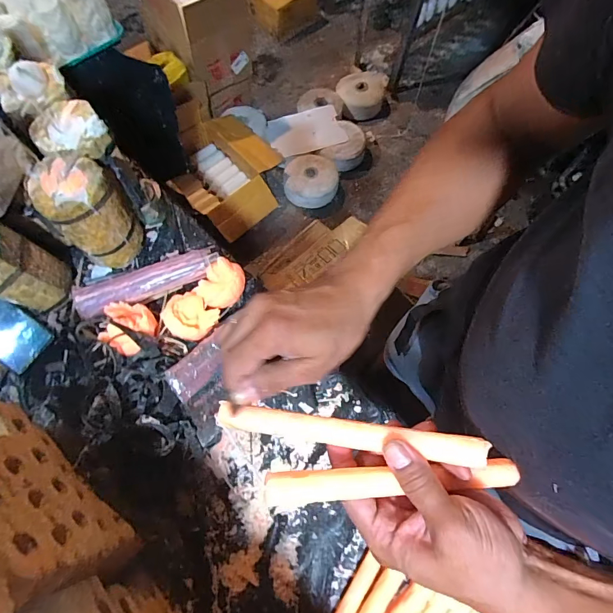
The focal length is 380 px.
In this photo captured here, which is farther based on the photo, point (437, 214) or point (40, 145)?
point (40, 145)

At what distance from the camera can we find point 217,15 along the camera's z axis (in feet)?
3.97

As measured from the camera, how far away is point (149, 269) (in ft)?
1.85

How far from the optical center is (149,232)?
626 mm

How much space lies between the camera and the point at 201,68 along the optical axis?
1309 mm

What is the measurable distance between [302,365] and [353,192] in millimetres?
1358

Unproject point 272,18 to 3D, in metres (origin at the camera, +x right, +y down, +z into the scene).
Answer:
(-0.154, -1.305, 1.708)

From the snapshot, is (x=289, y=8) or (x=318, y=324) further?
(x=289, y=8)

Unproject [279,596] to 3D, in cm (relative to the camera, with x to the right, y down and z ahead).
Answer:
(-3.2, 35.0, 45.4)

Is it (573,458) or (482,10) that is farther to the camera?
(482,10)

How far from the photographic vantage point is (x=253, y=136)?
1.45 m

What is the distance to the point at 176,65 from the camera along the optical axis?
4.247 ft

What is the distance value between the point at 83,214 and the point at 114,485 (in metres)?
0.34

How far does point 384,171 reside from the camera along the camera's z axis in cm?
155.1

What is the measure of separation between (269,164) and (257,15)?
0.81 m

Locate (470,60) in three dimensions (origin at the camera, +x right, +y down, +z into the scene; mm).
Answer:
(780, -1166, 1788)

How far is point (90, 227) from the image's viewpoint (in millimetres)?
503

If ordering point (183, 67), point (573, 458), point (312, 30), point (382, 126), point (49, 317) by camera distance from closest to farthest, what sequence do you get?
point (573, 458) < point (49, 317) < point (183, 67) < point (382, 126) < point (312, 30)

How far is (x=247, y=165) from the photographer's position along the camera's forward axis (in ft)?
4.54

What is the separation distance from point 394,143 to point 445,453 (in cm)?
160.6

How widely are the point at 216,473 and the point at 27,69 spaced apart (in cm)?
59.5

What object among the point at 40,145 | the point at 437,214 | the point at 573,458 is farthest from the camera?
the point at 40,145

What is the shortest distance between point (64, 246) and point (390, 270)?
1.744 feet
